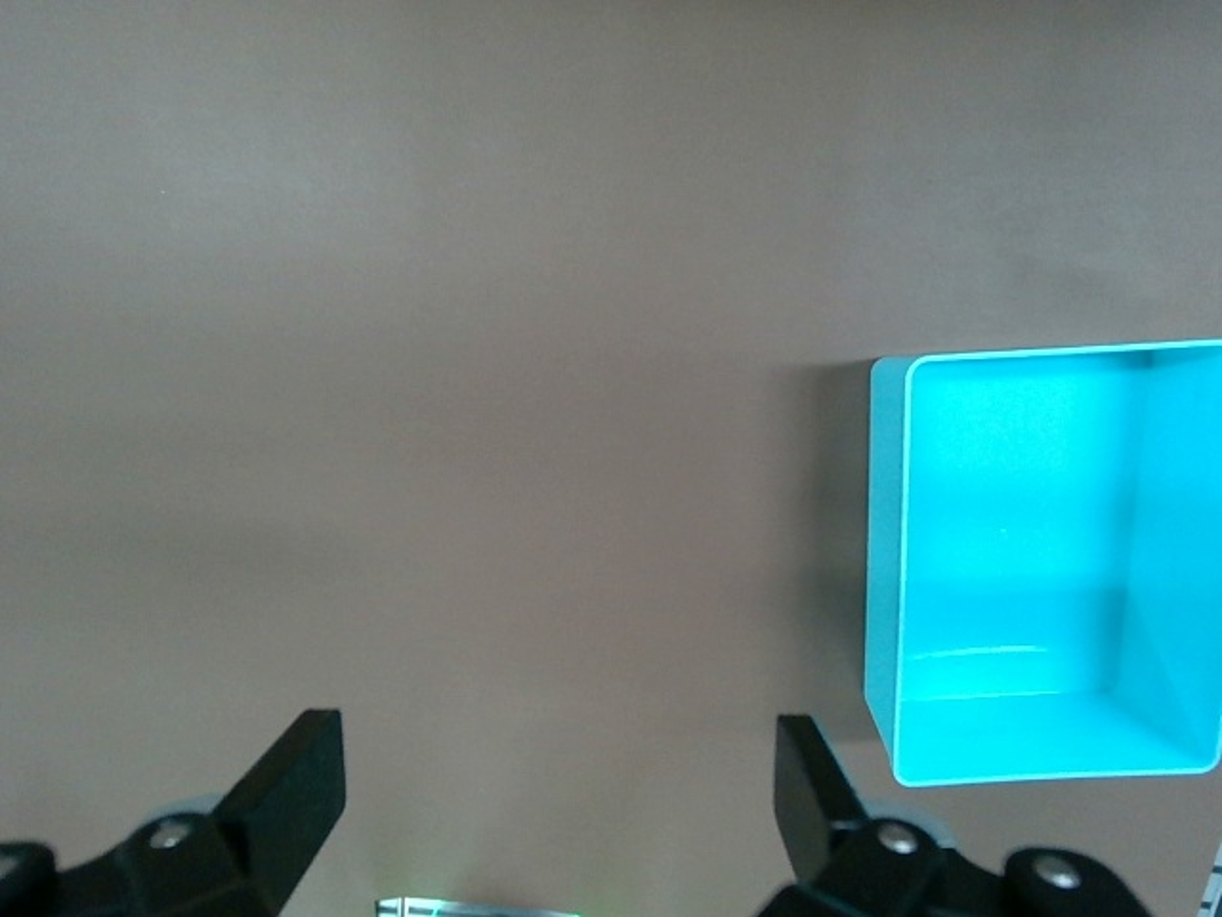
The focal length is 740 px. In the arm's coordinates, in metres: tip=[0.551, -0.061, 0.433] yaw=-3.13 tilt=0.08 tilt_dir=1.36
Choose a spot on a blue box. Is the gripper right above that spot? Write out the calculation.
Blue box: at (886, 574)
Where the gripper would land: (605, 430)
Error right in the image: about 0.212 m
Error up in the image: about -0.104 m
Image right, in the arm's axes = (cos(yaw), sin(yaw)) = (cos(-3.13), sin(-3.13)) = (-1.000, -0.012)
Image up, in the arm's axes = (-sin(yaw), cos(yaw)) = (0.012, -1.000)
Move = error right * image right + error up * image up = 0.212 * (-1.000, -0.012) + (-0.104) * (0.012, -1.000) = (-0.213, 0.101) m
Target = tip + move = (0.551, -0.061) + (-0.213, 0.101) = (0.338, 0.040) m
Distance to move = sqrt((-0.213)^2 + 0.101^2) = 0.236 m
Lined up (within 0.02 m)? 0.236 >= 0.02, so no
